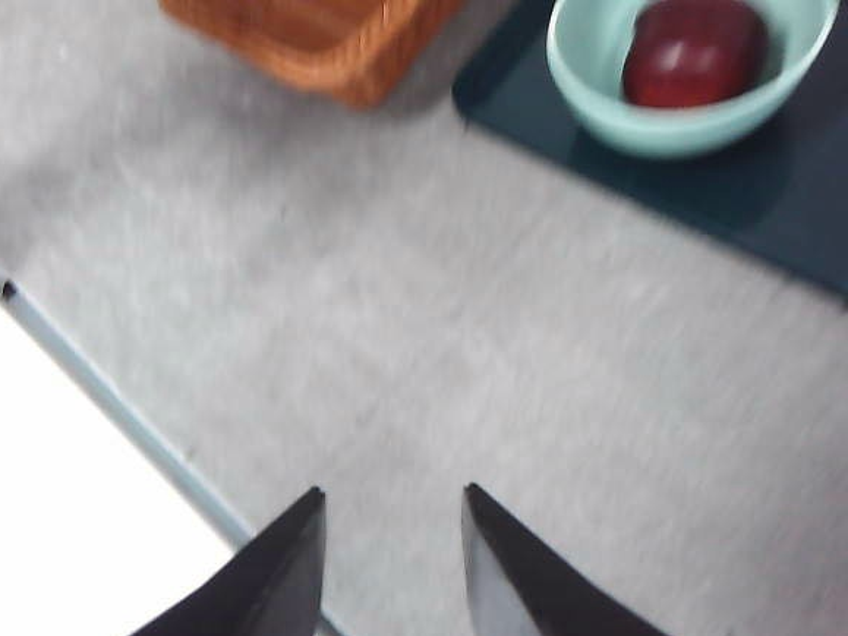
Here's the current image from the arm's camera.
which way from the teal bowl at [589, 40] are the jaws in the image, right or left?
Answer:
Left.
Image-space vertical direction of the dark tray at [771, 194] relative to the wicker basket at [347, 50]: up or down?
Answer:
Down.
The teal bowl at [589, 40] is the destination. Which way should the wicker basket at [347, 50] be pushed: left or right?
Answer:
Right.
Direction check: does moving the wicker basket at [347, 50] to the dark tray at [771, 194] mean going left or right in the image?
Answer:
Right.
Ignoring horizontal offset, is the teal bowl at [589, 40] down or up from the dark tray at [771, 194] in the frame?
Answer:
Up.
